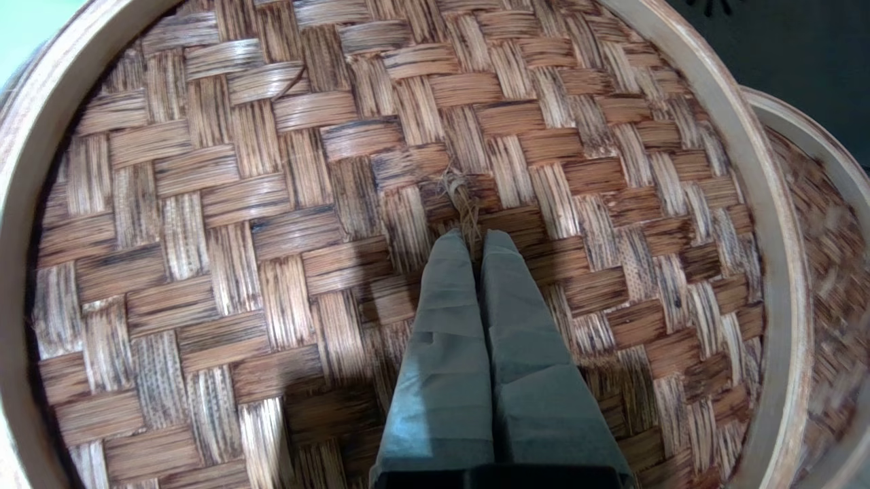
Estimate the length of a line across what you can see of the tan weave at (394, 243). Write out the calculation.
Actual size ≈ 25.1 cm
Opposite edges: (38, 244), (753, 243)
Size in the image = √((753 - 38)² + (244 - 243)²) = 715 px
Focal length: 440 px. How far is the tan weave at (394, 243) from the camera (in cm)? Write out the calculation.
Distance from the camera = focal length × actual size / size in the image = 440 × 25.1 / 715 = 15.4 cm
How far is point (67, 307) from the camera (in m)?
0.131
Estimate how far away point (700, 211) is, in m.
0.174
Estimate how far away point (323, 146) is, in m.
0.149
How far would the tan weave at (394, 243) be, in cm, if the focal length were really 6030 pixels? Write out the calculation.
Distance from the camera = focal length × actual size / size in the image = 6030 × 25.1 / 715 = 211.7 cm
